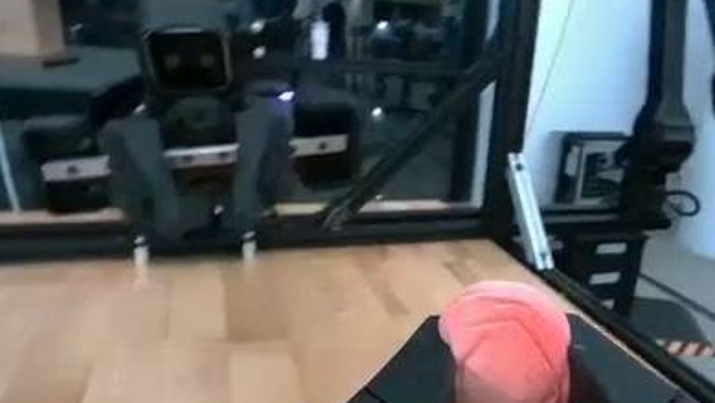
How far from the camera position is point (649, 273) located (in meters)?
2.844

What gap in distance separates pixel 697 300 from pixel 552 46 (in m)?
1.483

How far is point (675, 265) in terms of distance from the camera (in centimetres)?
294.9

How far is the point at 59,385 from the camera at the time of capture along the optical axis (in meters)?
0.428

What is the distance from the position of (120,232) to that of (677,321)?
7.608 feet

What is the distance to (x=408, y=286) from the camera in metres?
0.604

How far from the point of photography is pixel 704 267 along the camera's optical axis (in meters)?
2.930

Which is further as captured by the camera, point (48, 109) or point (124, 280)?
point (48, 109)

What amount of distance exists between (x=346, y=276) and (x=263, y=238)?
11.9cm

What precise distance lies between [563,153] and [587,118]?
239 millimetres

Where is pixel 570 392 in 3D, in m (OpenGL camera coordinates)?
(0.030, -0.027, -0.078)

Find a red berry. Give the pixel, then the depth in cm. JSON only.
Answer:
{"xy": [508, 379], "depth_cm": 8.2}

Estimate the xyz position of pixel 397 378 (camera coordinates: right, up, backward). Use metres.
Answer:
(0.005, -0.023, -0.076)

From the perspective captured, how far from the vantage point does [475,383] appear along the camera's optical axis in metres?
0.083

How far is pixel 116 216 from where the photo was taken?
731 millimetres

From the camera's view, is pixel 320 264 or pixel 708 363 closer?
pixel 320 264

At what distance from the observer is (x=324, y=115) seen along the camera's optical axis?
1.220 feet

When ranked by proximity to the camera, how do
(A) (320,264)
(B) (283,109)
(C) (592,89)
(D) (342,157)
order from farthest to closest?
1. (C) (592,89)
2. (A) (320,264)
3. (D) (342,157)
4. (B) (283,109)
